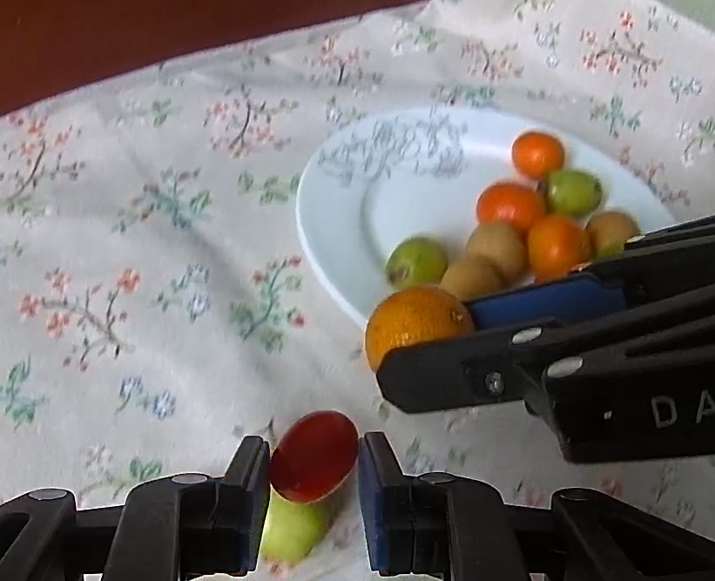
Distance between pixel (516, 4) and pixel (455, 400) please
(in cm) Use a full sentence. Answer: The Euclidean distance from pixel (516, 4) to pixel (455, 400) measures 38.8cm.
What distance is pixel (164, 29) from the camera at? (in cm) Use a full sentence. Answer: The z-distance from the camera to pixel (164, 29) is 35.5cm.
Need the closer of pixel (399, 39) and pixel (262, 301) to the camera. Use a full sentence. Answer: The nearer to the camera, of pixel (399, 39) and pixel (262, 301), is pixel (262, 301).
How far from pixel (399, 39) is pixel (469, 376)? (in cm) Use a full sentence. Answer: The Euclidean distance from pixel (469, 376) to pixel (399, 39) measures 33.9cm.
